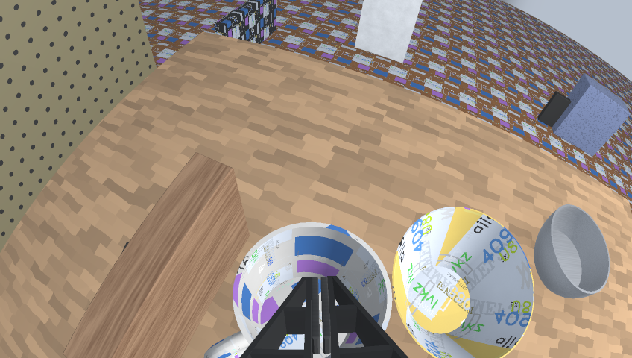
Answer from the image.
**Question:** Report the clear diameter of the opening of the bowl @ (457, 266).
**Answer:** 12.6 centimetres

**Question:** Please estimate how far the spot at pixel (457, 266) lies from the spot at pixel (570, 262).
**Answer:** 17.4 centimetres

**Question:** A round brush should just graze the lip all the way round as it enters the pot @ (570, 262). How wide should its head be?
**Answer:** 10.2 centimetres

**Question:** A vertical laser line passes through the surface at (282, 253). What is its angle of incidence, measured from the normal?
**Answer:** 88°

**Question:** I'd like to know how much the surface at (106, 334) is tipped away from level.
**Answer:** 0°

